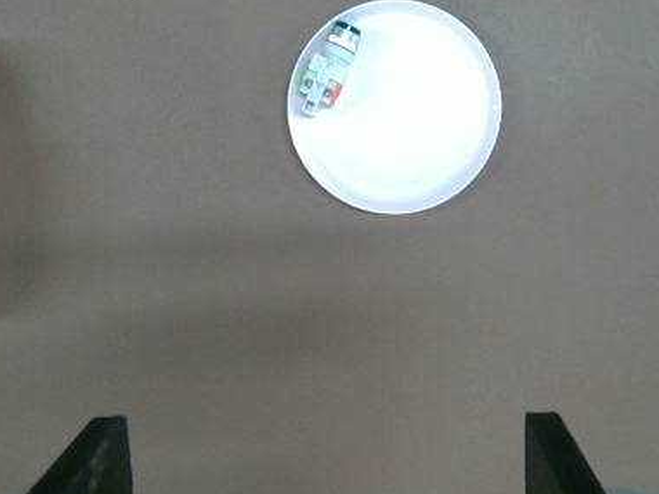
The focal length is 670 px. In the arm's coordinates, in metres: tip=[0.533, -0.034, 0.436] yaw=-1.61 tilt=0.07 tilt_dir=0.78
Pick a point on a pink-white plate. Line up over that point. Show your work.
Pink-white plate: at (420, 136)
Spot straight below the gripper: (380, 215)
Gap right in the picture ~ 0.036 m
Gap up in the picture ~ 0.070 m
Picture right, in the arm's axes = (cos(yaw), sin(yaw)) = (cos(-1.61), sin(-1.61)) = (-0.039, -0.999)
Picture up, in the arm's axes = (-sin(yaw), cos(yaw)) = (0.999, -0.039)
Move = gap right * picture right + gap up * picture up = 0.036 * (-0.039, -0.999) + 0.070 * (0.999, -0.039) = (0.069, -0.039) m
Target = tip + move = (0.533, -0.034) + (0.069, -0.039) = (0.602, -0.073) m
Distance to move = sqrt(0.069**2 + (-0.039)**2) = 0.079 m
Lined up already (within 0.02 m)? 0.079 >= 0.02, so no
